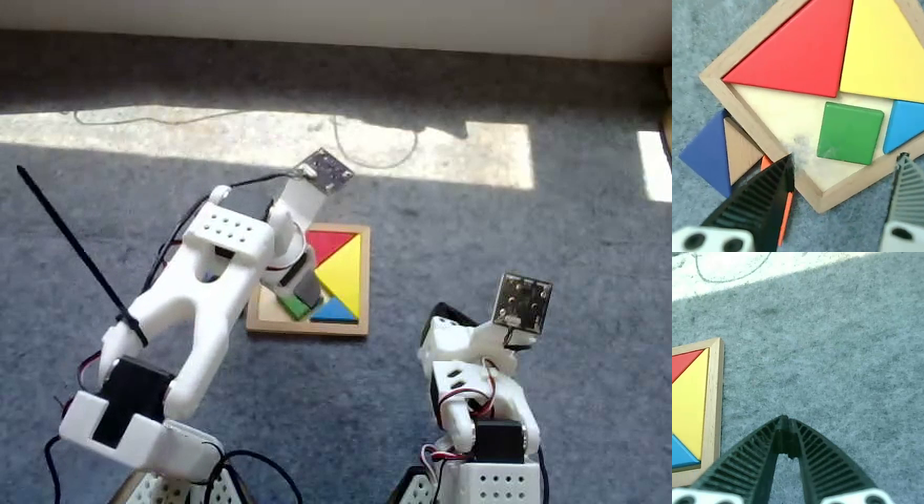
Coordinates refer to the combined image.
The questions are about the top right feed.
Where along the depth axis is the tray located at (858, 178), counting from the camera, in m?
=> That's 0.157 m.
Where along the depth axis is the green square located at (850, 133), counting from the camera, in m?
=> That's 0.146 m.
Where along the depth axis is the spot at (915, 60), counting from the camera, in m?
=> That's 0.129 m.
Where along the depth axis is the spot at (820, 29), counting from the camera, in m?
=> That's 0.129 m.
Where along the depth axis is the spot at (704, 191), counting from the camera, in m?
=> That's 0.181 m.
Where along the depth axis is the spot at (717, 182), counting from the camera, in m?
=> That's 0.165 m.
